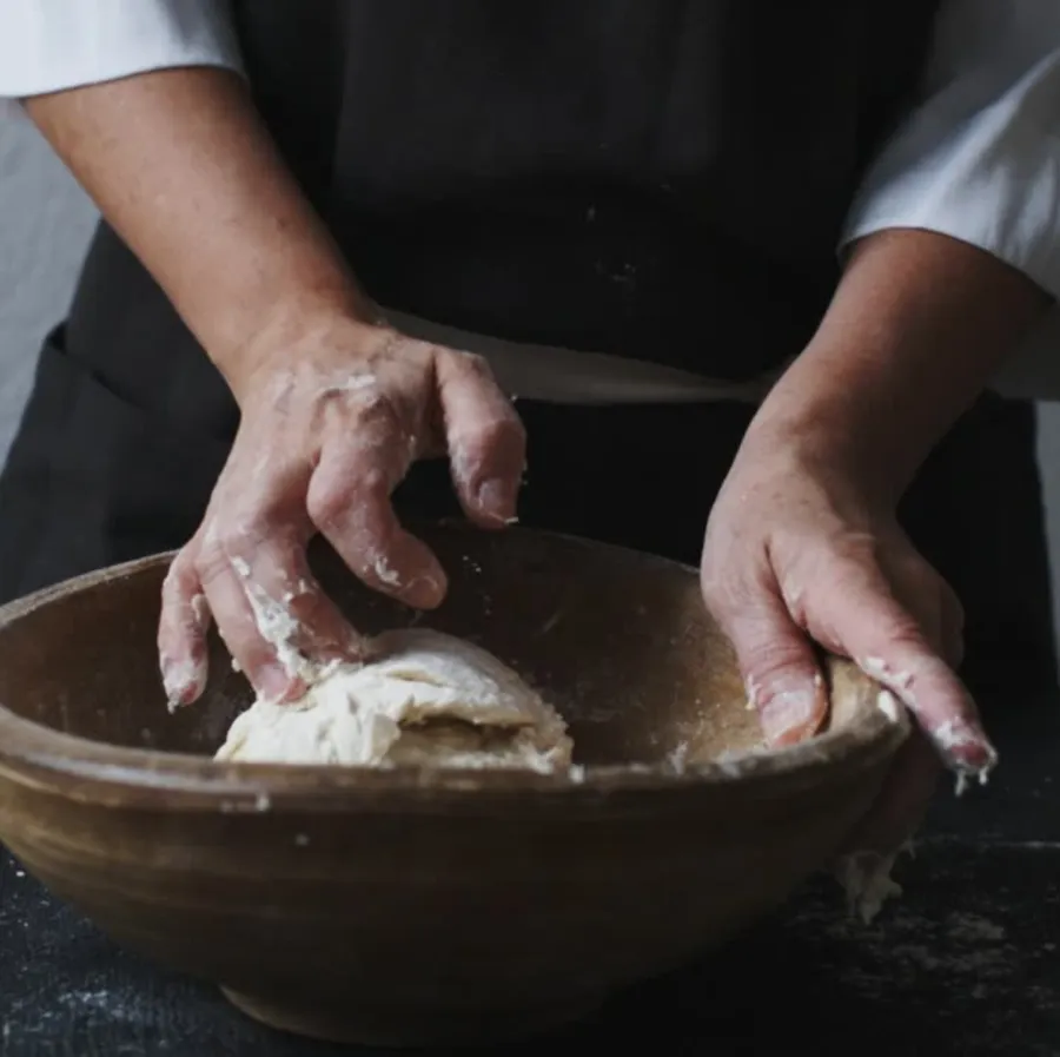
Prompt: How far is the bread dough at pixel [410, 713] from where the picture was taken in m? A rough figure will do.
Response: 1.2

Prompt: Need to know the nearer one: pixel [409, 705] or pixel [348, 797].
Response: pixel [348, 797]

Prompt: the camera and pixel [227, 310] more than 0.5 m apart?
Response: Yep

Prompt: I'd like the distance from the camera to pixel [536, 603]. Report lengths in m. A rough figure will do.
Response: 1.4

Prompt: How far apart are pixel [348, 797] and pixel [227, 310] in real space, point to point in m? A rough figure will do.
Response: 0.4

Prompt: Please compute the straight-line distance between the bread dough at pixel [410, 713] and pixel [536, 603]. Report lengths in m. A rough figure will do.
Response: 0.2

